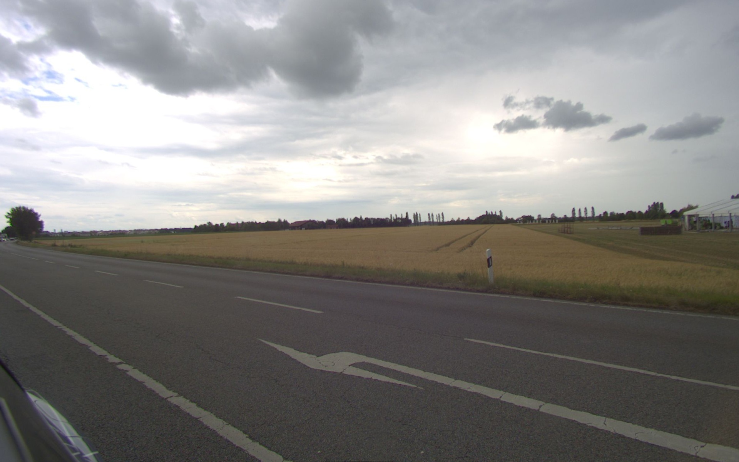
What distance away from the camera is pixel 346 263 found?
1914cm

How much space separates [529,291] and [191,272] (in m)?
14.0

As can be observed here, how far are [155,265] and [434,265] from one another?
15660mm

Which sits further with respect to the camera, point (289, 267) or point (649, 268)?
point (289, 267)

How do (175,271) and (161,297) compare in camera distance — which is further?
(175,271)

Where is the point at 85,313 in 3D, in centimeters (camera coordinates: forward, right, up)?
(768, -556, -163)

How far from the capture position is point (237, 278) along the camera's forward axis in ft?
46.1

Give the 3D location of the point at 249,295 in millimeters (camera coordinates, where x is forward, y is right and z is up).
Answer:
(9693, -2896, -1627)

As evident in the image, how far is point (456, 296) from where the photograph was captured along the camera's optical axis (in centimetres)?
905

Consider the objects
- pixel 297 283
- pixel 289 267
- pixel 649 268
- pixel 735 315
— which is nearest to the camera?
pixel 735 315

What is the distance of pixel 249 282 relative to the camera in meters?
12.4

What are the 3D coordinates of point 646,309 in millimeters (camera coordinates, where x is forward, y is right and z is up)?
(7245, 5339, -1462)

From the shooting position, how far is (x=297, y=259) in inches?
868

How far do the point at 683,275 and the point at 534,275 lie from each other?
4647 millimetres

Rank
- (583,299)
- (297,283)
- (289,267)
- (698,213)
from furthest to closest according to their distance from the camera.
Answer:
(698,213) → (289,267) → (297,283) → (583,299)

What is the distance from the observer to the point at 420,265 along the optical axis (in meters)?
17.7

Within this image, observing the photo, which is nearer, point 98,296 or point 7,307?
point 7,307

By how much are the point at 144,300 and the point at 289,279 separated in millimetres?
4813

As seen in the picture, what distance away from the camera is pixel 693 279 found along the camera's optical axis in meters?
11.5

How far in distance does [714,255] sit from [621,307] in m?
26.5

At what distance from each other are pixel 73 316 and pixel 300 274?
7.66 metres

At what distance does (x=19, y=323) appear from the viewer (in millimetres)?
6780

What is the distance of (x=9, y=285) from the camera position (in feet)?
42.8
